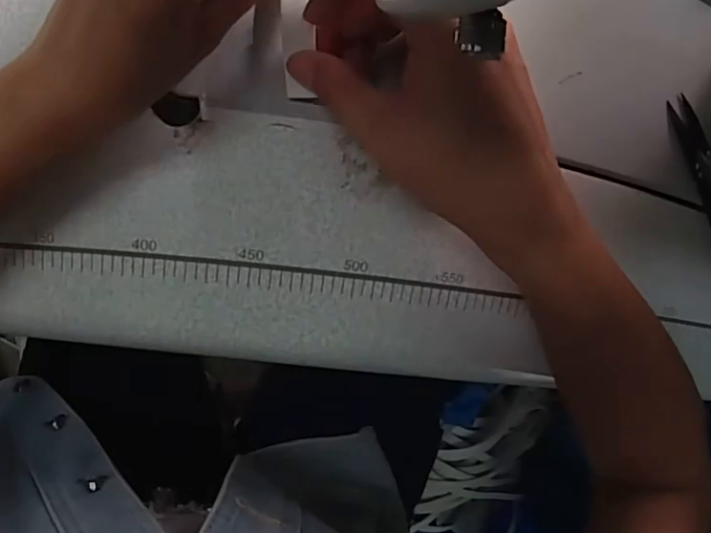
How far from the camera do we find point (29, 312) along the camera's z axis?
0.842 feet

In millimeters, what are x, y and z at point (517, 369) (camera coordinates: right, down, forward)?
(91, 55, 314)

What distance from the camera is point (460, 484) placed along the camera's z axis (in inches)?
34.18

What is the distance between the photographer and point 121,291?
0.864 feet

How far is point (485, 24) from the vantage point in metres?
0.139

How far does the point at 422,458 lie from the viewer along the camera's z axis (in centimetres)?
48.8

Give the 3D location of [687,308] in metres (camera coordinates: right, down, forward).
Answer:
(0.208, 0.020, 0.322)

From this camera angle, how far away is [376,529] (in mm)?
440

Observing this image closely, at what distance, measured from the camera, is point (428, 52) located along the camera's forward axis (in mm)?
193

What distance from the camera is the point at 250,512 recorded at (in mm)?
258

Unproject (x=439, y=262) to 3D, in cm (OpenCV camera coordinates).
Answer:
(4.1, -0.2, 28.7)

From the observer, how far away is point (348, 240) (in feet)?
0.906
